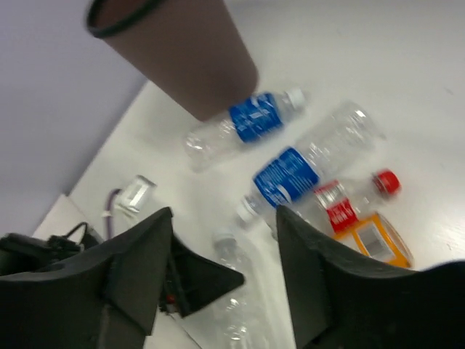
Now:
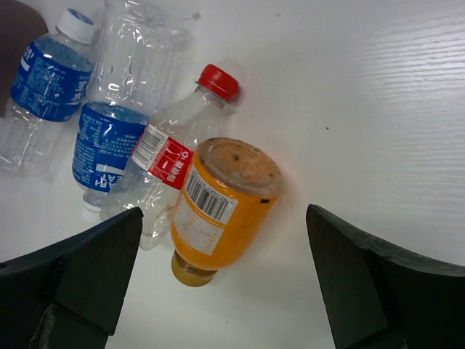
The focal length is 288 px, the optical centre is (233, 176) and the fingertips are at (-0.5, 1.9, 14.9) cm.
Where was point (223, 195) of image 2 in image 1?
[388, 247]
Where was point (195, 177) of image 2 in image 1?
[373, 230]
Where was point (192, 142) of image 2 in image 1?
[355, 208]
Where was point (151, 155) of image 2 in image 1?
[331, 201]
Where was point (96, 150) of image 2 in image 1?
[286, 177]
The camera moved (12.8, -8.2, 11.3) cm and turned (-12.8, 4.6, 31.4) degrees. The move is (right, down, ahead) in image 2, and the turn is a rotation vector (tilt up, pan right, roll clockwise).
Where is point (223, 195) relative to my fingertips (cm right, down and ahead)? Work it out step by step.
Match in image 1: (388, 247)
Lens distortion: small
With the camera's turn undone = (388, 247) rotated by (12.8, -4.6, -31.4) degrees = (357, 102)
Disparity in x = 357 - 223 = 134 px
Pixels from centre = 357 - 233 = 124 px
Depth = (focal length × move right - pixels from centre × move ahead) / disparity = (288 × 12.8 - 124 × 11.3) / 134 = (3686.4 - 1401.2) / 134 = 2285.2 / 134 = 17.1 cm
Right of the camera = (x - centre x) × depth / focal length = (223 - 233) × 17.1 / 288 = -0.6 cm
Down from the camera = (y - centre y) × depth / focal length = (195 - 176) × 17.1 / 288 = 1.1 cm
Offset = (right, down, depth) - fingertips = (-0.6, 1.1, 17.1) - (-0.5, 1.9, 14.9) = (-0.1, -0.8, 2.2) cm
If I closed now, would that point be between the fingertips? no
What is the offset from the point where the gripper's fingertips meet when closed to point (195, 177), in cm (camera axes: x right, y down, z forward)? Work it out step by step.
Match in image 1: (373, 230)
Lens distortion: small
With the camera's turn undone = (373, 230) rotated by (12.8, -4.6, -31.4) degrees = (338, 95)
Disparity in x = 338 - 195 = 143 px
Pixels from centre = 338 - 233 = 105 px
Depth = (focal length × move right - pixels from centre × move ahead) / disparity = (288 × 12.8 - 105 × 11.3) / 143 = (3686.4 - 1186.5) / 143 = 2499.9 / 143 = 17.5 cm
Right of the camera = (x - centre x) × depth / focal length = (195 - 233) × 17.5 / 288 = -2.3 cm
Down from the camera = (y - centre y) × depth / focal length = (177 - 176) × 17.5 / 288 = 0.1 cm
Offset = (right, down, depth) - fingertips = (-2.3, 0.1, 17.5) - (-0.5, 1.9, 14.9) = (-1.8, -1.8, 2.6) cm
If I closed now, would that point be between the fingertips? no
